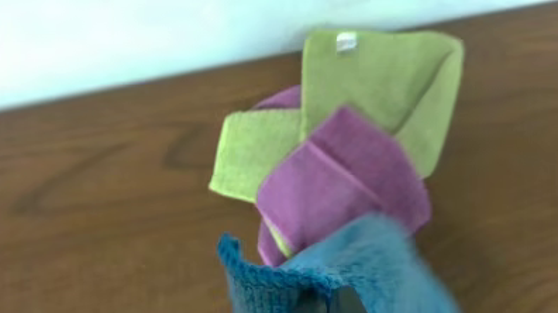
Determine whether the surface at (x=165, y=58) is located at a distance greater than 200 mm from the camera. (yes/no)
Yes
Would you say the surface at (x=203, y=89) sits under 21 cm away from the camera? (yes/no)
No
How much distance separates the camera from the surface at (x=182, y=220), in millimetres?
421 mm or so.
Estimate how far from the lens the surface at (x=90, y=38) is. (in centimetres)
That's 43.6 cm.
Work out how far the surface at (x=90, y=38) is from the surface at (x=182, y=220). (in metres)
Straight line: 0.188 m.
